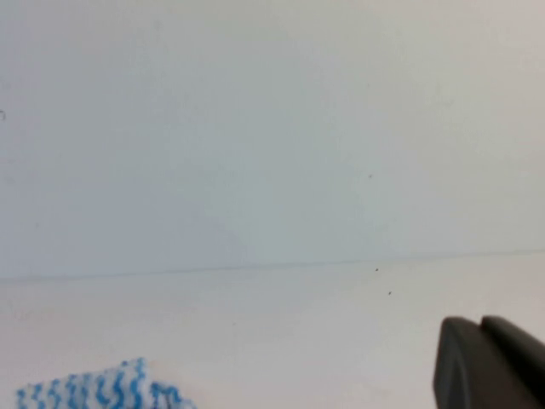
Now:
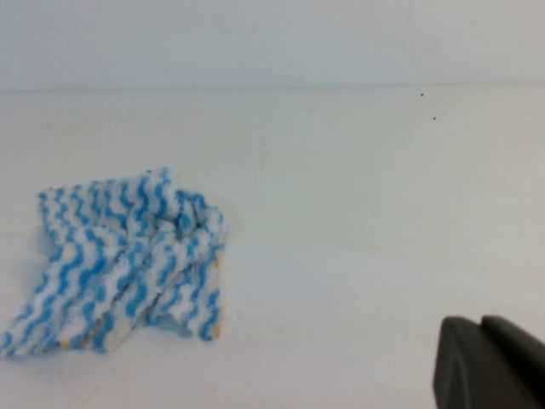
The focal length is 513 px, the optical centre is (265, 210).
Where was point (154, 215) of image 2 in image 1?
out of view
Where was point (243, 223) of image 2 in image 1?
out of view
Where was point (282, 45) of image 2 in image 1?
[250, 231]
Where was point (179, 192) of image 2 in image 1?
[153, 386]
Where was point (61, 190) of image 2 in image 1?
[39, 386]
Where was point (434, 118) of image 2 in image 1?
[391, 293]
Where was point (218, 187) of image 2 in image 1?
[191, 374]
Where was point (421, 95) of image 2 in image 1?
[376, 269]
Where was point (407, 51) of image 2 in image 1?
[361, 232]
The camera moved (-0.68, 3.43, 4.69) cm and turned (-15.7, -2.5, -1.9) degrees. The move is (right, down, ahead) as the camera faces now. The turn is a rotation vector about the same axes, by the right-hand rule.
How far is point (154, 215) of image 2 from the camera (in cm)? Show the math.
Same point in image 1: out of view, so can't triangulate
Estimated depth ≈ 39.2 cm
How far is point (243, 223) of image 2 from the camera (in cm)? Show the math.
Same point in image 1: out of view, so can't triangulate
Estimated depth ≈ 39.7 cm
